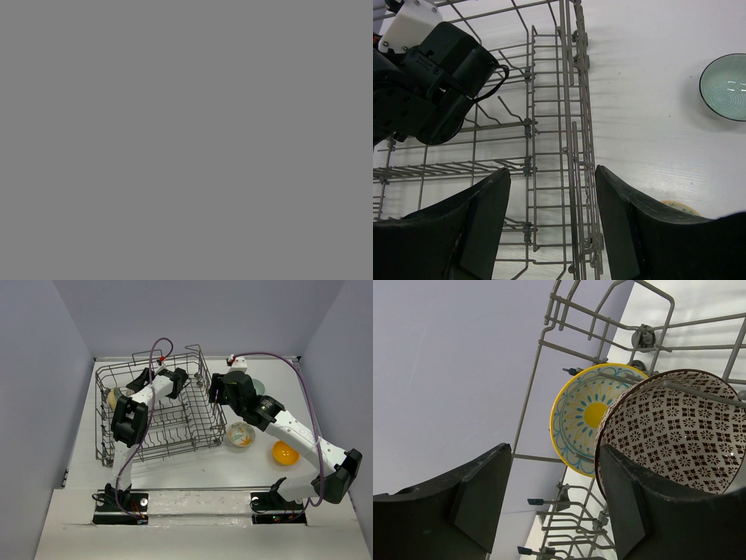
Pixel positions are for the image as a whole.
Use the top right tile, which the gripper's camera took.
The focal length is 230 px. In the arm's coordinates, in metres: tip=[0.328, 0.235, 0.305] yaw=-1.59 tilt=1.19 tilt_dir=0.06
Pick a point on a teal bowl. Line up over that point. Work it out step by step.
Teal bowl: pixel (725, 85)
Going straight down, the gripper lands at: (591, 198)
Error right in the picture ≈ 0.235 m
Error up in the picture ≈ 0.174 m
Picture right, in the arm's axes = (cos(yaw), sin(yaw)) = (cos(-1.59), sin(-1.59)) = (-0.019, -1.000)
Picture up, in the arm's axes = (-sin(yaw), cos(yaw)) = (1.000, -0.019)
Move = error right × picture right + error up × picture up = 0.235 × (-0.019, -1.000) + 0.174 × (1.000, -0.019) = (0.170, -0.238) m
Goal = tip + move = (0.328, 0.235) + (0.170, -0.238) = (0.498, -0.003) m
Distance to move = √(0.170² + (-0.238)²) = 0.292 m
Lined up already (within 0.02 m)? 0.292 ≥ 0.02, so no
